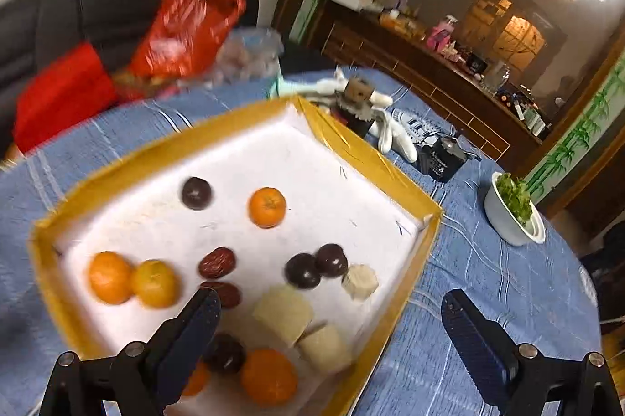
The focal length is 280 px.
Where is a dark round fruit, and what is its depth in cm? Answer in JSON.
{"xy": [300, 271], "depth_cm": 20.6}
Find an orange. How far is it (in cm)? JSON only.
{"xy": [107, 273], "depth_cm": 13.1}
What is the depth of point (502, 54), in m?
0.922
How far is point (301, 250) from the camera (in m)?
0.236
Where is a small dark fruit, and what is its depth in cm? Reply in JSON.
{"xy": [330, 261], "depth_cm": 22.0}
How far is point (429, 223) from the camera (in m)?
0.296
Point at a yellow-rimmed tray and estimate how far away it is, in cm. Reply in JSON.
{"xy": [346, 195], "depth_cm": 30.2}
